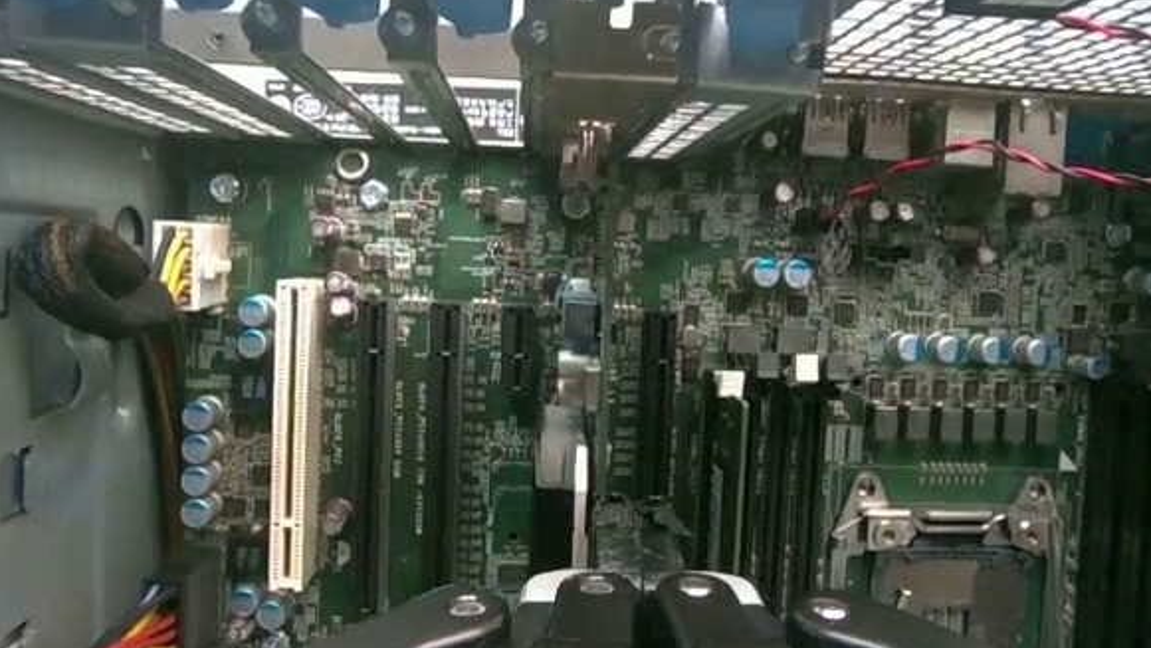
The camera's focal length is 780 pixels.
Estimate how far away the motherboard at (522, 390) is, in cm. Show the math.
Physical span ~ 27.5 cm
Edge pixels: (188, 391), (1092, 389)
Apparent span = sqrt((1092 - 188)**2 + (391 - 389)**2) = 904 px
Depth = focal length * physical span / apparent span = 780 * 27.5 / 904 = 23.7 cm
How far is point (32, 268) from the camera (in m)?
0.157
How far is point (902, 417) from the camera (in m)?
0.237
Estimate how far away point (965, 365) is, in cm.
24.0
